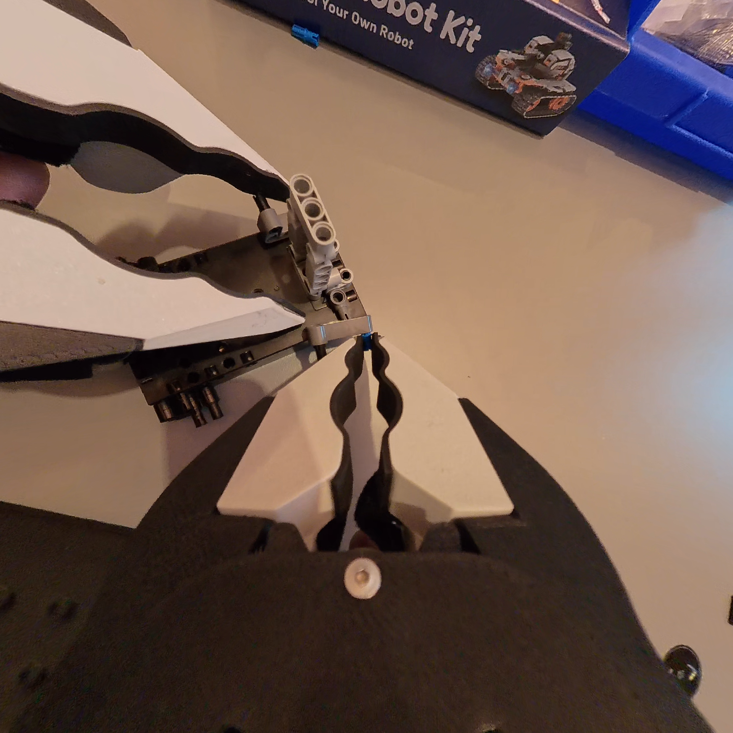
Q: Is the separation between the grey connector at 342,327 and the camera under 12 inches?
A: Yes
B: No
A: A
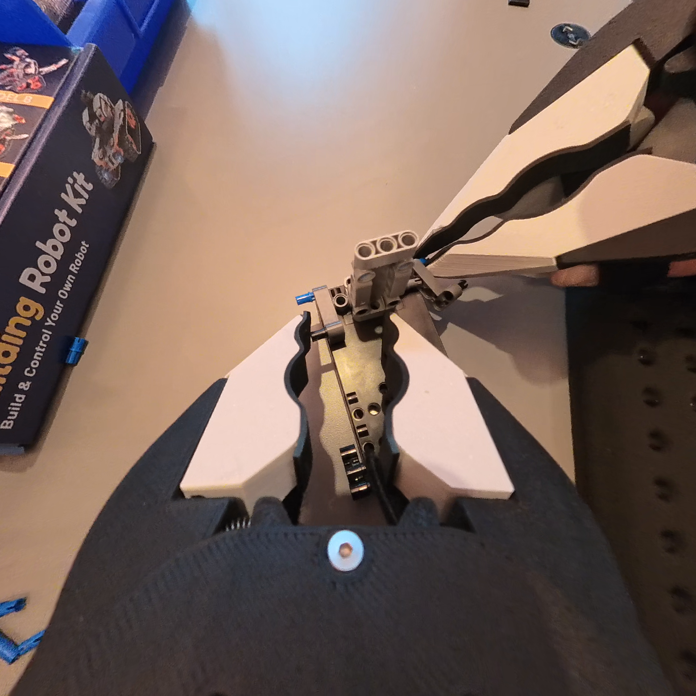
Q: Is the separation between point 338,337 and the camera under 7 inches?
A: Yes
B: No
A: A
